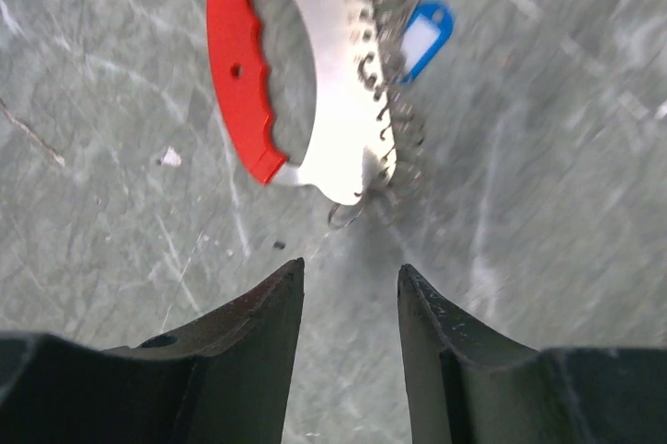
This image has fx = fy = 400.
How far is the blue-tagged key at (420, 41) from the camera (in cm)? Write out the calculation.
Actual size ≈ 1.9 cm
Edges: (404, 31), (436, 52)
Size in the image = √((436 − 404)² + (52 − 31)²) = 38 px
Depth = focal length × actual size / size in the image = 400 × 1.9 / 38 = 20.0 cm
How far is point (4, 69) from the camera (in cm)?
22.4
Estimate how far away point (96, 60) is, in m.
0.22
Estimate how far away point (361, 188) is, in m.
0.21
